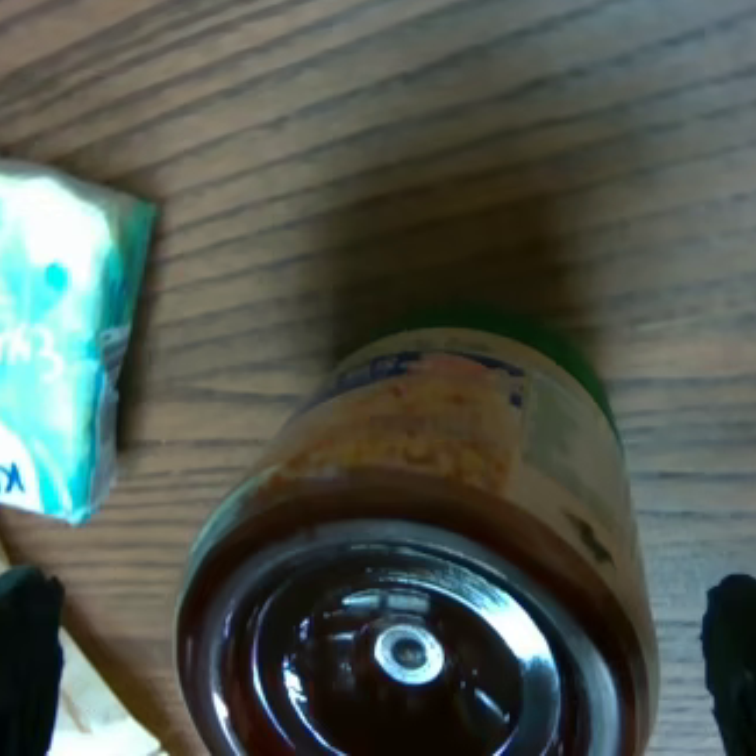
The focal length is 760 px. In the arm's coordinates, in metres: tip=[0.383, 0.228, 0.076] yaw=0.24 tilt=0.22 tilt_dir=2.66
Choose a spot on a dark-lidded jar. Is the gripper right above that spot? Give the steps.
Dark-lidded jar: at (415, 605)
Where the gripper would land: (398, 611)
Error right in the image ≈ 0.003 m
Error up in the image ≈ 0.002 m
Image right, in the arm's axes = (cos(yaw), sin(yaw)) = (cos(0.24), sin(0.24)) = (0.971, 0.238)
Image up, in the arm's axes = (-sin(yaw), cos(yaw)) = (-0.238, 0.971)
Move = error right × image right + error up × image up = 0.003 × (0.971, 0.238) + 0.002 × (-0.238, 0.971) = (0.002, 0.003) m
Goal = tip + move = (0.383, 0.228) + (0.002, 0.003) = (0.385, 0.231) m
Length of the move = √(0.002² + 0.003²) = 0.004 m
Lined up (within 0.02 m)? 0.004 < 0.02, so yes
